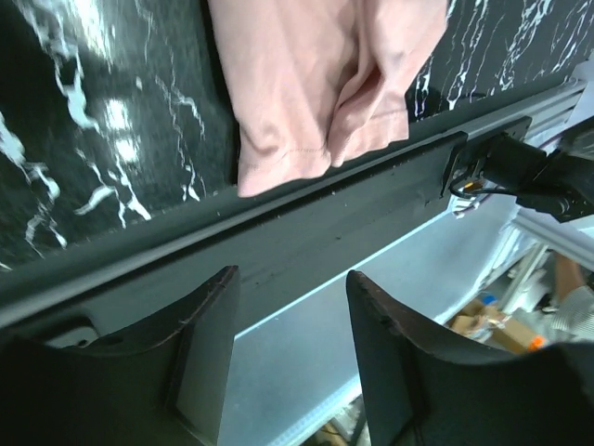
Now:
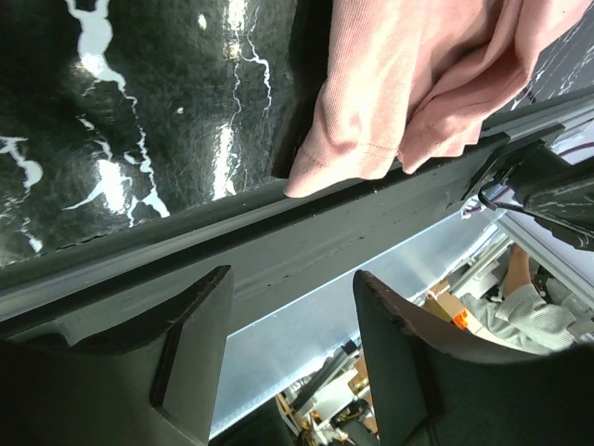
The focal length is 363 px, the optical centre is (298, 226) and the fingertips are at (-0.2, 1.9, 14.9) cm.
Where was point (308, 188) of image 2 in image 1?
[253, 188]
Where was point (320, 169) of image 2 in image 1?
[255, 170]
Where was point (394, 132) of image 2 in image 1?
[311, 135]
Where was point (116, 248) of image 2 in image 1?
[119, 244]
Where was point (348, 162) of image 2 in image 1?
[285, 166]
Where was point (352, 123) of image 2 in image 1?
[266, 132]
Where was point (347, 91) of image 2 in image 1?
[249, 109]
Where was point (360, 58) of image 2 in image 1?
[249, 85]
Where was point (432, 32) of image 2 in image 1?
[313, 61]
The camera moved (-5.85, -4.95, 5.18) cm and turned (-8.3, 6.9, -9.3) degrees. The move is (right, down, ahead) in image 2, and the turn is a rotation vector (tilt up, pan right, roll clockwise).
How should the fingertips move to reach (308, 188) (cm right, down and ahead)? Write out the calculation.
In image 1: (253, 188)
Lens distortion: small
With the camera's turn undone = (253, 188) rotated by (8.3, -6.9, 9.3) degrees = (217, 121)
Disparity in x = 217 - 308 = -91 px
Pixels from centre = 217 - 298 = -81 px
Depth = (focal length × move right - pixels from centre × move ahead) / disparity = (363 × (-5.85) - (-81) × 5.18) / (-91) = (-2123.55 - (-419.58)) / (-91) = -1703.97 / (-91) = 18.7 cm
Right of the camera = (x - centre x) × depth / focal length = (308 - 298) × 18.7 / 363 = 0.5 cm
Down from the camera = (y - centre y) × depth / focal length = (188 - 226) × 18.7 / 363 = -2.0 cm
Offset = (right, down, depth) - fingertips = (0.5, -2.0, 18.7) - (-0.2, 1.9, 14.9) = (0.7, -3.9, 3.8) cm
Between the fingers? no
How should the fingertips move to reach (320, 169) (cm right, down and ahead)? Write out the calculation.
In image 1: (255, 170)
Lens distortion: small
With the camera's turn undone = (255, 170) rotated by (8.3, -6.9, 9.3) degrees = (222, 103)
Disparity in x = 222 - 320 = -98 px
Pixels from centre = 222 - 298 = -76 px
Depth = (focal length × move right - pixels from centre × move ahead) / disparity = (363 × (-5.85) - (-76) × 5.18) / (-98) = (-2123.55 - (-393.68)) / (-98) = -1729.87 / (-98) = 17.7 cm
Right of the camera = (x - centre x) × depth / focal length = (320 - 298) × 17.7 / 363 = 1.1 cm
Down from the camera = (y - centre y) × depth / focal length = (169 - 226) × 17.7 / 363 = -2.8 cm
Offset = (right, down, depth) - fingertips = (1.1, -2.8, 17.7) - (-0.2, 1.9, 14.9) = (1.3, -4.7, 2.8) cm
Between the fingers? no
